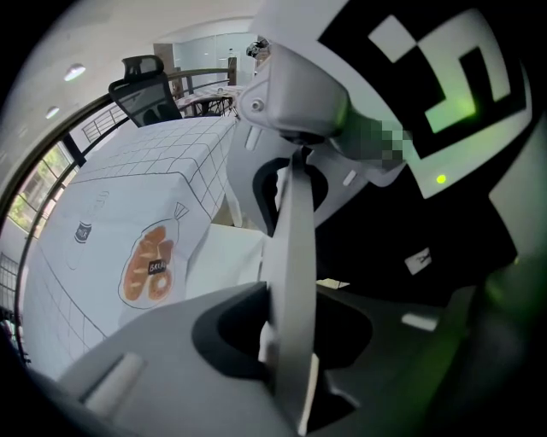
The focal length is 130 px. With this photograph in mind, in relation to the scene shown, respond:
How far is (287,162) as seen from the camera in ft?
0.308

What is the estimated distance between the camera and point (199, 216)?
0.288 meters

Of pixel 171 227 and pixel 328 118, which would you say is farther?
pixel 171 227

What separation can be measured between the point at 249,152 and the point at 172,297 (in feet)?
0.991

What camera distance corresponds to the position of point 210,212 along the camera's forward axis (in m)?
0.343

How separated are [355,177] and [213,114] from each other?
1087 millimetres

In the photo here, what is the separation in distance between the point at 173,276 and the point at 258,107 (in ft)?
1.000

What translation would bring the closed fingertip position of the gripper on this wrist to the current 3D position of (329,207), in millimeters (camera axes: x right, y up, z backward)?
(41, 63, -4)

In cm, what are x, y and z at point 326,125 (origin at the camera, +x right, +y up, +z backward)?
(2.0, 3.8, -4.3)

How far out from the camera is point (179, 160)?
226mm

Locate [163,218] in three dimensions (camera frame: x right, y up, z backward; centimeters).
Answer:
(-18.4, 0.1, -17.0)

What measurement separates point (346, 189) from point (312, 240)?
59mm

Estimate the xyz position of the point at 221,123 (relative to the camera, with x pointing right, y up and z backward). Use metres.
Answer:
(-0.181, 0.315, -0.350)

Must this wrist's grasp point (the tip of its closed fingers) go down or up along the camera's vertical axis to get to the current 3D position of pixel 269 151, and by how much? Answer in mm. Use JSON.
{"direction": "up", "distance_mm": 102}

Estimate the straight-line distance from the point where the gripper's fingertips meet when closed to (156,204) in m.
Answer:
0.222

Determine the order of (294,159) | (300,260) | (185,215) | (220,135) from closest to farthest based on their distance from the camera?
(300,260), (294,159), (185,215), (220,135)

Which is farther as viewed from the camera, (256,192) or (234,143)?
(256,192)

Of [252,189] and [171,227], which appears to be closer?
[252,189]

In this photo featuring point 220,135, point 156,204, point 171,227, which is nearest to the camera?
point 156,204

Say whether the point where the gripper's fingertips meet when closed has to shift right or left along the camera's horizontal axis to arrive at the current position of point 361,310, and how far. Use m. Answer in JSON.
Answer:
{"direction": "right", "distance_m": 0.028}

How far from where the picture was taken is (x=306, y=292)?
63 millimetres

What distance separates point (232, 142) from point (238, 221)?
0.863m

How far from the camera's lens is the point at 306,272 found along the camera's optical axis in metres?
0.069

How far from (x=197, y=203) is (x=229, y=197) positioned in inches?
17.05

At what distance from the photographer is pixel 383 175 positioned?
74 millimetres

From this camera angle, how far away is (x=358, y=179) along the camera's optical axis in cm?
9.4

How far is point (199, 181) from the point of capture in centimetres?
26.7
